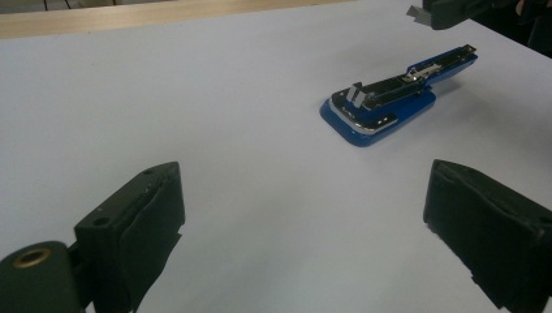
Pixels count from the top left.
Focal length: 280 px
Please report how much more distance separates the camera from the spot at pixel (x=543, y=188) than from the spot at pixel (x=327, y=266). [cm] Number only.
Answer: 8.2
Of the spot at pixel (x=90, y=104) and the spot at pixel (x=221, y=93), which one is farther from the camera?
Answer: spot at pixel (x=221, y=93)
the depth at the spot at pixel (x=369, y=204) (cm)? Number only.
Answer: 20.6
What depth does the camera see the spot at pixel (x=11, y=200) at (cm)? Number only.
Answer: 16.3
How much distance lies between the spot at pixel (x=543, y=188) and the spot at pixel (x=11, y=200), point to point (cm)? Number only.
Answer: 40.3
Give me the range from the camera to the spot at pixel (x=42, y=171). [cm] Number only.
Answer: 17.8
